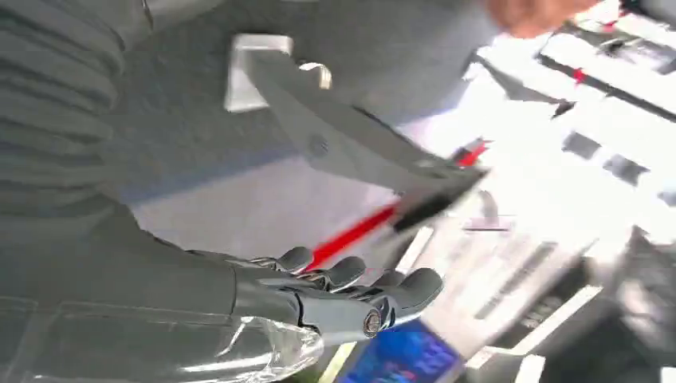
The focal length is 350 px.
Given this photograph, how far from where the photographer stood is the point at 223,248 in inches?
82.36

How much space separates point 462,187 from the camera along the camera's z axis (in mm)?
960
